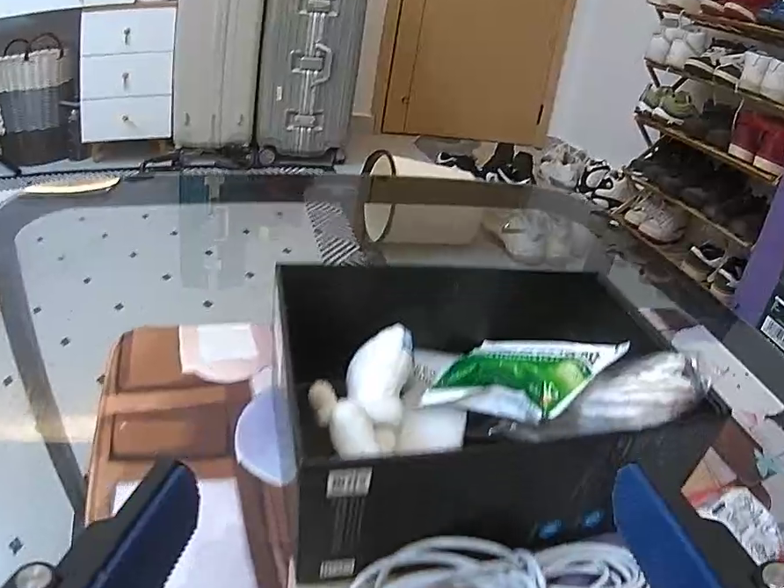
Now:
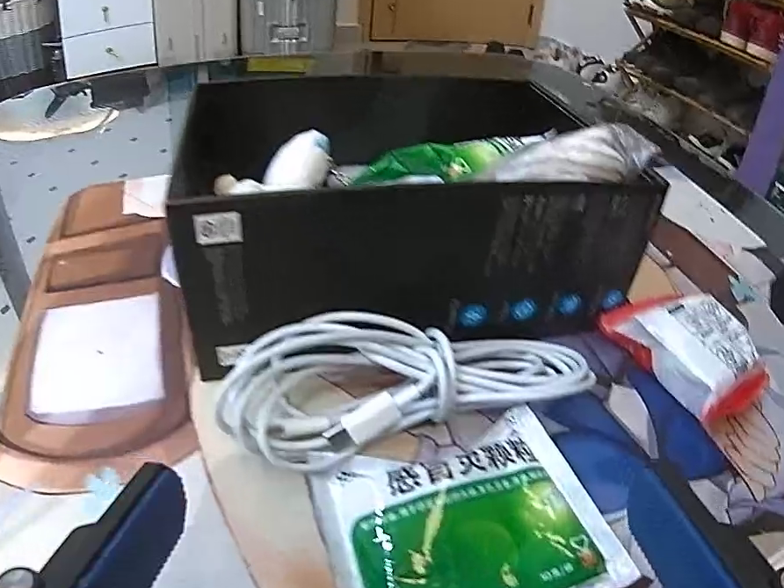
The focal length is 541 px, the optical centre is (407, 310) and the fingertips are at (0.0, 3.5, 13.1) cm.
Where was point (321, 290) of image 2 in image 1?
[429, 522]
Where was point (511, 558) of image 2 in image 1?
out of view
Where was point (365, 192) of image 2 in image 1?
[475, 447]
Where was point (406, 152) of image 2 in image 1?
[491, 362]
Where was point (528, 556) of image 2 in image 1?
out of view
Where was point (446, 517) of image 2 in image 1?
out of view
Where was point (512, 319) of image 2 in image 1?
[582, 526]
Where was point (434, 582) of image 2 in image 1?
out of view
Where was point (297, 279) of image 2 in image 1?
[403, 509]
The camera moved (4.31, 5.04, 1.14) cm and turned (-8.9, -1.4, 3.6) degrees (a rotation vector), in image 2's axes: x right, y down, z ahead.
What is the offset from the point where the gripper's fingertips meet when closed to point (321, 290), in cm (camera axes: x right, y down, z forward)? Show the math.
In image 1: (429, 522)
Lens distortion: too large to triangulate
Depth by eye ≈ 17.2 cm
Right of the camera = (x - centre x) · depth / focal length = (321 - 407) · 17.2 / 541 = -2.7 cm
Down from the camera = (y - centre y) · depth / focal length = (290 - 310) · 17.2 / 541 = -0.6 cm
From the fingertips = (right, down, depth) - fingertips = (-2.7, -0.6, 17.2) - (0.0, 3.5, 13.1) = (-2.7, -4.1, 4.1) cm
Between the fingers? no
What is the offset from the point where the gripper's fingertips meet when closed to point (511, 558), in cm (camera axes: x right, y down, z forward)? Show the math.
In image 1: out of view, so can't triangulate
Depth by eye ≈ 13.5 cm
Right of the camera ≈ 2.9 cm
Down from the camera ≈ 6.8 cm
From the fingertips = (right, down, depth) - fingertips = (2.9, 6.8, 13.5) - (0.0, 3.5, 13.1) = (2.9, 3.3, 0.4) cm
Between the fingers? no
